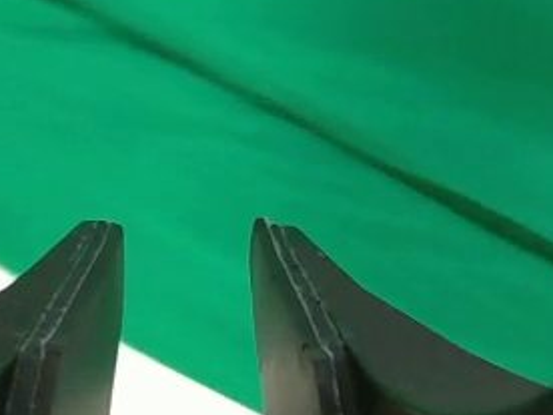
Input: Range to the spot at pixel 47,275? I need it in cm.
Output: roughly 10.9 centimeters
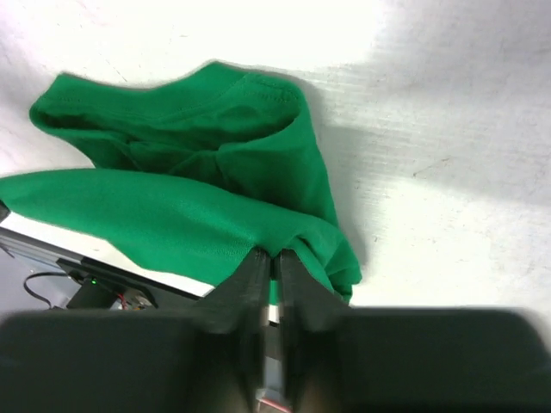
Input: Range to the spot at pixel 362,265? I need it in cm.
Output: roughly 27.4 centimeters
